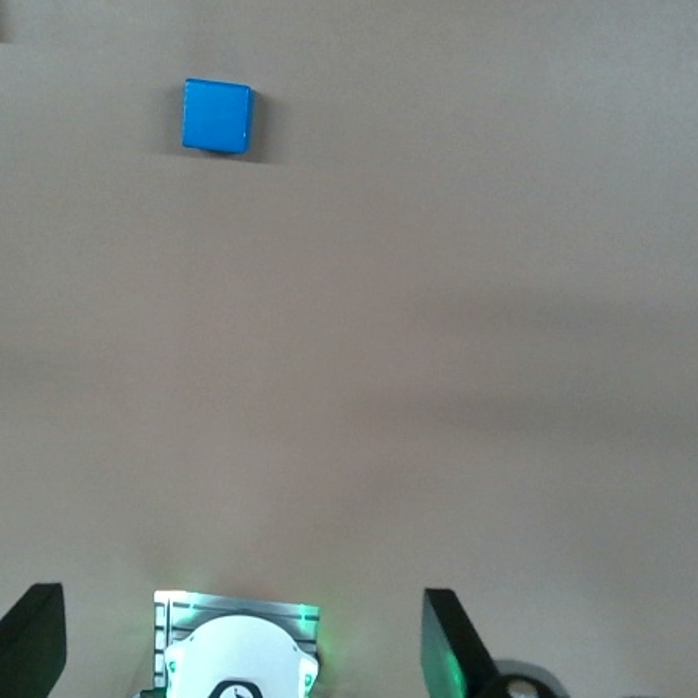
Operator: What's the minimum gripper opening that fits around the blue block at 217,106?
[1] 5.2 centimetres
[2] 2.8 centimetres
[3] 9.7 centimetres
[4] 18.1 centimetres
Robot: 1
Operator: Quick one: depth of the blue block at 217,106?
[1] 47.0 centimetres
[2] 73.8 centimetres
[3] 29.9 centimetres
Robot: 1
